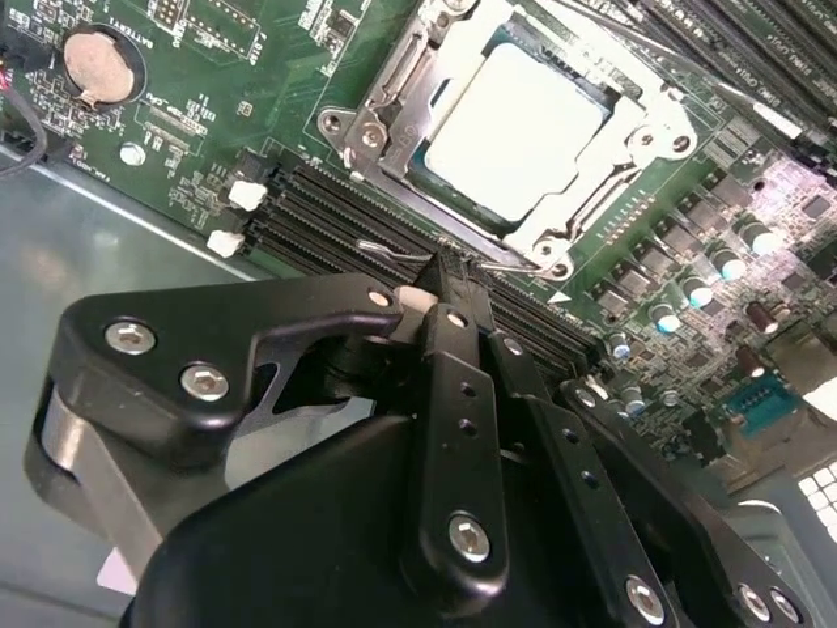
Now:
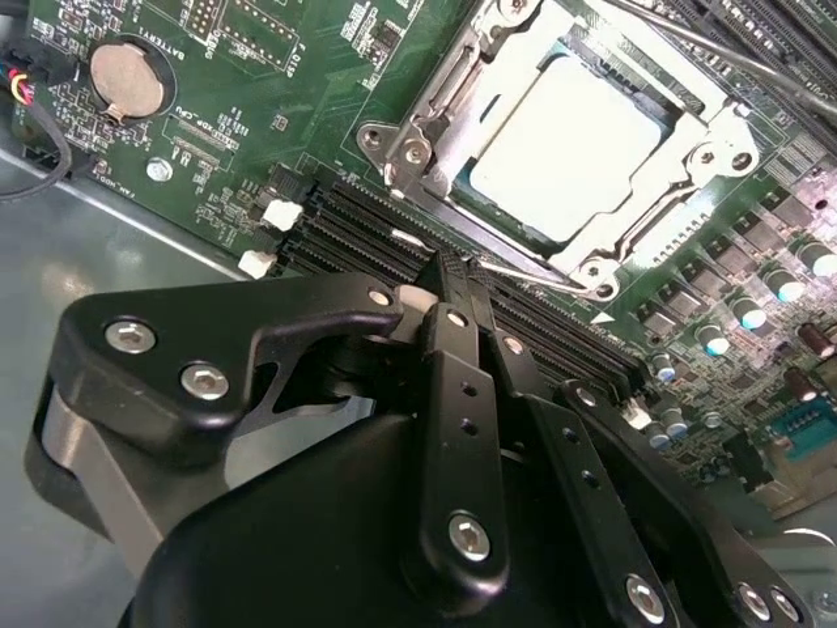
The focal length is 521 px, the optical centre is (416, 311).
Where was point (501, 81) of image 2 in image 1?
[449, 67]
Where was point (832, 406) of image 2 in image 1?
[783, 383]
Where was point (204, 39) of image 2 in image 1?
[171, 29]
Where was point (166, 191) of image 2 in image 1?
[140, 175]
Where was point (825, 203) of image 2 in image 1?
[763, 184]
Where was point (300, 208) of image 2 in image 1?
[264, 189]
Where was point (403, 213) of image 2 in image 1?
[364, 196]
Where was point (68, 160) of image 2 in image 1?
[43, 143]
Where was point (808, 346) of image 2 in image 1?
[756, 323]
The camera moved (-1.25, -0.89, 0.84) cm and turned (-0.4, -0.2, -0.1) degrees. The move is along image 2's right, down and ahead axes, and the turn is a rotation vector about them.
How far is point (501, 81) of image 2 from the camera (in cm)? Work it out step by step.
In image 1: (449, 67)
Lens distortion: small
Without the rotation = (449, 67) rotated by (0.4, 0.2, 0.1) degrees = (451, 63)
Shift in x = 451 - 501 = -50 px
Pixels from centre = 451 - 416 = 35 px
Depth = (focal length * move right - pixels from centre * move ahead) / shift = (521 * (-1.25) - 35 * 0.84) / (-50) = (-651.25 - 29.4) / (-50) = -680.65 / (-50) = 13.6 cm
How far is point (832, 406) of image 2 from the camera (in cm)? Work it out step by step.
In image 1: (783, 383)
Lens distortion: small
Without the rotation = (783, 383) rotated by (0.4, 0.2, 0.1) degrees = (785, 380)
Shift in x = 785 - 832 = -47 px
Pixels from centre = 785 - 416 = 369 px
Depth = (focal length * move right - pixels from centre * move ahead) / shift = (521 * (-1.25) - 369 * 0.84) / (-47) = (-651.25 - 309.96) / (-47) = -961.21 / (-47) = 20.5 cm
